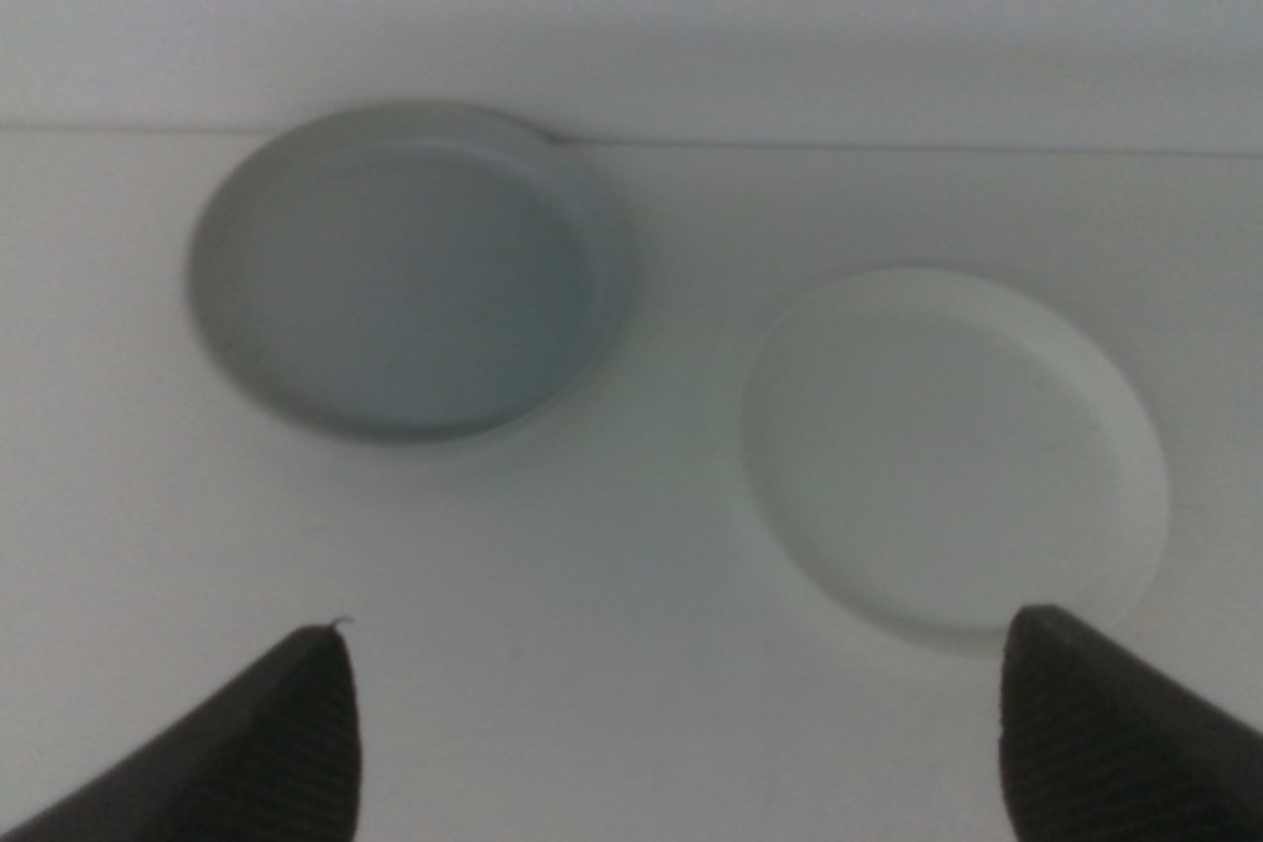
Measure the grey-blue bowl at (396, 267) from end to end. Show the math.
True size ~ 19.9 cm
Edges: (190, 272), (637, 272)
Size in the image = 637 - 190 = 447 px
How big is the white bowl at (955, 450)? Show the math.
True size ~ 18.6 cm
Edges: (754, 492), (1149, 418)
Size in the image = sqrt((1149 - 754)**2 + (492 - 418)**2) = 402 px
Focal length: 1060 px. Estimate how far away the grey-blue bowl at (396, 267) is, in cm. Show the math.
Distance = focal length * true size / size in the image = 1060 * 19.9 / 447 = 47.2 cm
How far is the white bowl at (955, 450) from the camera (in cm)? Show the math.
Distance = focal length * true size / size in the image = 1060 * 18.6 / 402 = 49.0 cm
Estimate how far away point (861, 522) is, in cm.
44.4
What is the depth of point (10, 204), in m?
0.481
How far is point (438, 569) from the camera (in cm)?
41.5
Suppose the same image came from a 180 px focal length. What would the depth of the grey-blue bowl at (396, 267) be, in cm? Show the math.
Distance = focal length * true size / size in the image = 180 * 19.9 / 447 = 8.0 cm
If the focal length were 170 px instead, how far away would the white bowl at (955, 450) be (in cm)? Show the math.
Distance = focal length * true size / size in the image = 170 * 18.6 / 402 = 7.9 cm
